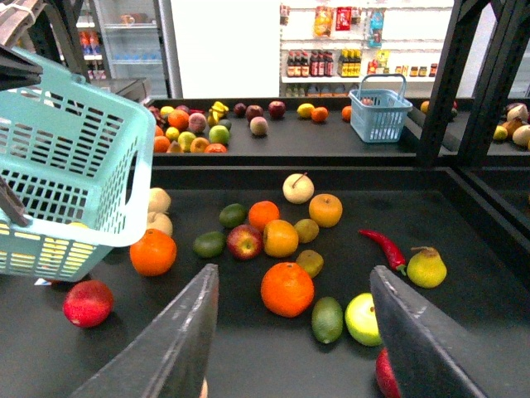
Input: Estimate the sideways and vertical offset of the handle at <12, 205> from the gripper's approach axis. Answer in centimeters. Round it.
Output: 26 left and 9 down
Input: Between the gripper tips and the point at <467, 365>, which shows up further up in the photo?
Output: the gripper tips
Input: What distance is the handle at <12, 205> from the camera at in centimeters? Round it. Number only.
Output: 32
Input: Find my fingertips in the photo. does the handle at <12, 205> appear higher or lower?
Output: higher
